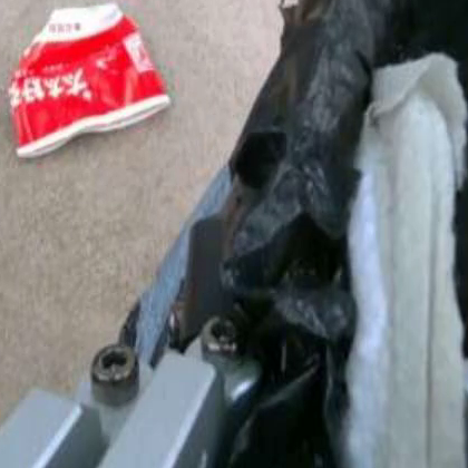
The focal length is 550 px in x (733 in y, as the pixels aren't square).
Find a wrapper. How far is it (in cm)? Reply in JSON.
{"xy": [83, 80], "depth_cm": 54.9}
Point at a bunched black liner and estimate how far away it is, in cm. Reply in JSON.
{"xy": [300, 181], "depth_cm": 9.1}
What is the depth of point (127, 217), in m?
0.512
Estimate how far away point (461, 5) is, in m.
0.150
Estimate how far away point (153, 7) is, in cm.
67.3
